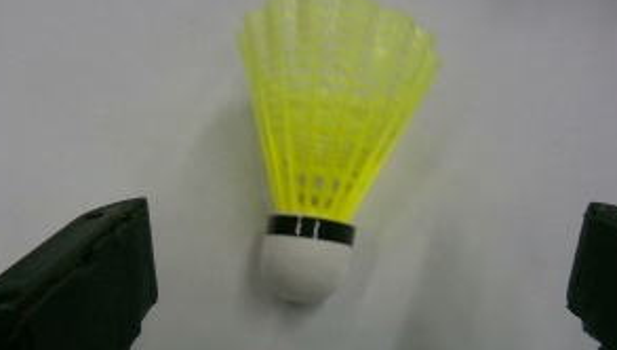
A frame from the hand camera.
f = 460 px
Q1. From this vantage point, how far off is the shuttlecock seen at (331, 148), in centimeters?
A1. 13.2 centimeters

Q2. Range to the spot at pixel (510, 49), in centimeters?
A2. 20.0 centimeters

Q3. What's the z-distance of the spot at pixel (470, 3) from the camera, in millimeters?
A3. 215 millimeters

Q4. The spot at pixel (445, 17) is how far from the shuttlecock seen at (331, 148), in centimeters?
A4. 11.5 centimeters

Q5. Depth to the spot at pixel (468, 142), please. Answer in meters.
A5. 0.175 meters

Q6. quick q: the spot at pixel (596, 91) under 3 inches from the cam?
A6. nope

